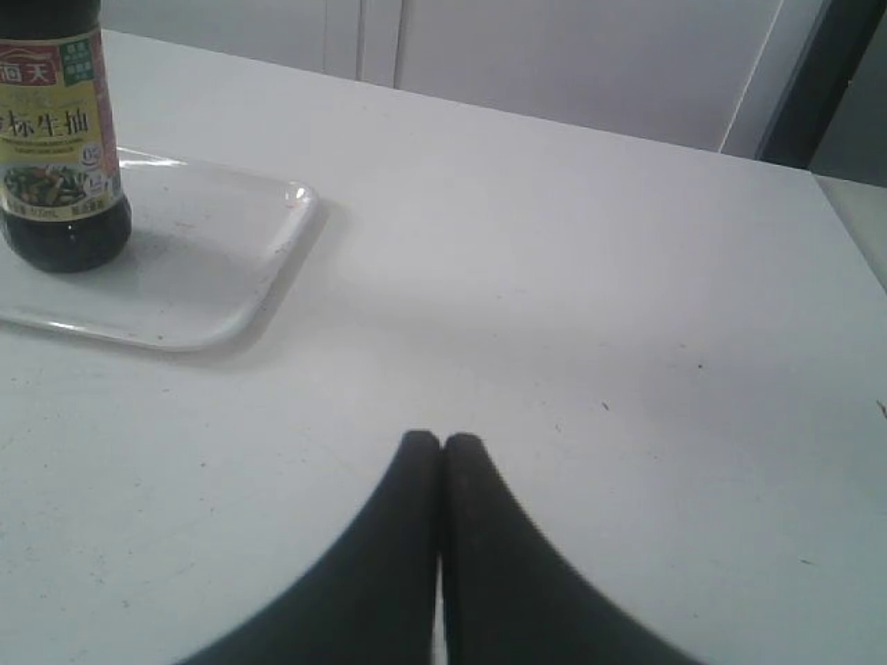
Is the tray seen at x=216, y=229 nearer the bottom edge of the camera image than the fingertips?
no

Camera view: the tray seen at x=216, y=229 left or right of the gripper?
left

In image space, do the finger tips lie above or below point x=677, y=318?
below

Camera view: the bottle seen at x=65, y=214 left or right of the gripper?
left

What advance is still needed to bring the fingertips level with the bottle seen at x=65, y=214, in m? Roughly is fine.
0.27

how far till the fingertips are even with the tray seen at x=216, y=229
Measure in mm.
347

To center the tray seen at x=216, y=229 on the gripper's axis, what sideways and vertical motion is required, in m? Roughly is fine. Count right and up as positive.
[-0.15, -0.04]

